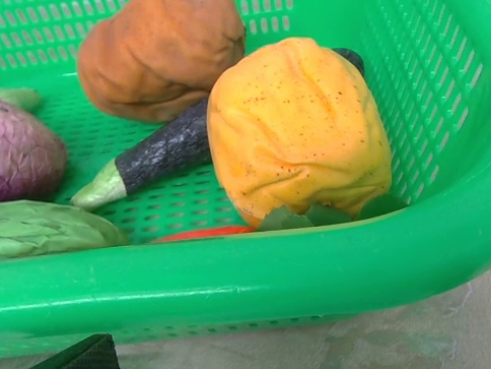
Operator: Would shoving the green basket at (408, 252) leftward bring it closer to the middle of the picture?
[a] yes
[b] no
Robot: [a] yes
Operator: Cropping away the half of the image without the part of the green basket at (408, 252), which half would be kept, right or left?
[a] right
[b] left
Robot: [a] right
